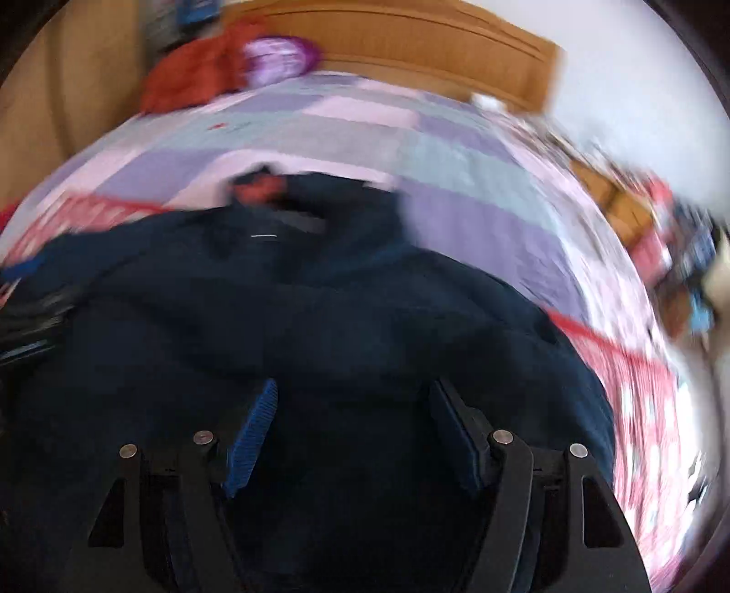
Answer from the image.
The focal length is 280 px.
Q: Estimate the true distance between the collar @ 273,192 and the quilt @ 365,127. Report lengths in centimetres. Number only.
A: 45.3
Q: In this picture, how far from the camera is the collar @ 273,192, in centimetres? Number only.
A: 30.2
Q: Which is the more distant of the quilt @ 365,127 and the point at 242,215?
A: quilt @ 365,127
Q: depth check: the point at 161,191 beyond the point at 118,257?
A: Yes
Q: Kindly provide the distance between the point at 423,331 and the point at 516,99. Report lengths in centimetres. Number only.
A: 174.7
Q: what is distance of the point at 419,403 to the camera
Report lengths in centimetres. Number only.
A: 13.3
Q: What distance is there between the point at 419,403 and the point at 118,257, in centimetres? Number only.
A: 30.9
